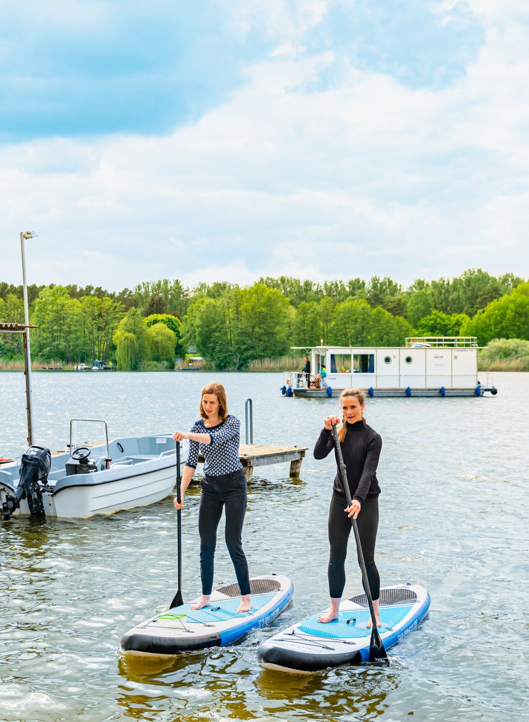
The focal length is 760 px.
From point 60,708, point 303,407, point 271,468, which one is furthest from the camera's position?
point 303,407

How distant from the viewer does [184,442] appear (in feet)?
61.3

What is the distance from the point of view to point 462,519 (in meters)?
13.1

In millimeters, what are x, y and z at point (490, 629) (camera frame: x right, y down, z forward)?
(2295, 2730, 7691)

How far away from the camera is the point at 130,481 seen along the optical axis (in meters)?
13.4

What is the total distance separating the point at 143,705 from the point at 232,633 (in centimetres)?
119

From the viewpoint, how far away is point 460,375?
49812 millimetres

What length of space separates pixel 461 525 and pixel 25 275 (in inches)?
424

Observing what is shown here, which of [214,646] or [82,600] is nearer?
[214,646]

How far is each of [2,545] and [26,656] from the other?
4.52 metres

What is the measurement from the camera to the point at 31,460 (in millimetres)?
11930

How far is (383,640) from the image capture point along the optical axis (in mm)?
6680

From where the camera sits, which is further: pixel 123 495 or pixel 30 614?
pixel 123 495

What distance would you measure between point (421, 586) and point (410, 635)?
1.35 meters

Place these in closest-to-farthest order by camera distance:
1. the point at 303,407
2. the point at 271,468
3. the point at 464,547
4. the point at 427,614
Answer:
1. the point at 427,614
2. the point at 464,547
3. the point at 271,468
4. the point at 303,407

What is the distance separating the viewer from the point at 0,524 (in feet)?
40.7

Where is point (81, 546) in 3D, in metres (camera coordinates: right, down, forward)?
(-2.67, 2.71, 11.06)

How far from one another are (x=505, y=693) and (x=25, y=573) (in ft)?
19.8

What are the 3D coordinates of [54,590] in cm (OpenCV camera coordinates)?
(-247, 270, 888)

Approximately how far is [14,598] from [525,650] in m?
5.47

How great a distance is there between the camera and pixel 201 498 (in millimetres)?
6828

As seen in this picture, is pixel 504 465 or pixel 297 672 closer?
pixel 297 672

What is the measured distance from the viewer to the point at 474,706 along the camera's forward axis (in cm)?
602
